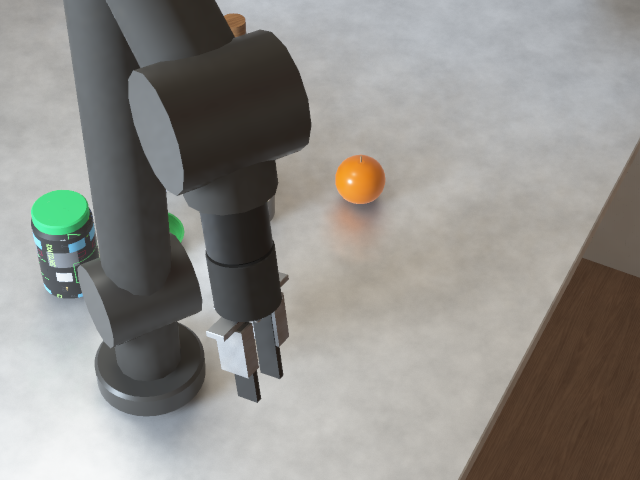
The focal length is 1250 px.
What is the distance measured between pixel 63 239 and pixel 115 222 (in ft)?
0.88

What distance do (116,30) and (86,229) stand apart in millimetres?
481

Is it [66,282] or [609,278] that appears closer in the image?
[66,282]

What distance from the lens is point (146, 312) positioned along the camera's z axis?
53.52 inches

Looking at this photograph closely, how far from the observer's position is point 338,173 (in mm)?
1699

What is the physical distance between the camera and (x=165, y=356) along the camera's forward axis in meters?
1.44

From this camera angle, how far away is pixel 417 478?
140.3cm

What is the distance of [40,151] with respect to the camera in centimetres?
180.1

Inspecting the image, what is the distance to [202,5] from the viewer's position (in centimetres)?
95.4

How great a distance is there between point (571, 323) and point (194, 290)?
3.971 feet

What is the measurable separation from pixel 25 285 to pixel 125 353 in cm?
25.0

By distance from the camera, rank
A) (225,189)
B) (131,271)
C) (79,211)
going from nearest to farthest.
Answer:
(225,189) < (131,271) < (79,211)

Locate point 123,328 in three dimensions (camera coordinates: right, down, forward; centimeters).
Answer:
(-21.2, 9.6, 135.4)

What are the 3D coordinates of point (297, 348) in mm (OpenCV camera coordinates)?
(-28, 133, 1538)

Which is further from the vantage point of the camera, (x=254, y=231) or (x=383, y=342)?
(x=383, y=342)

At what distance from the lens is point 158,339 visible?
1.41m

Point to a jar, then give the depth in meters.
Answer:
(63,240), 1.516 meters

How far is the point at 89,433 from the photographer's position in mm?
1445
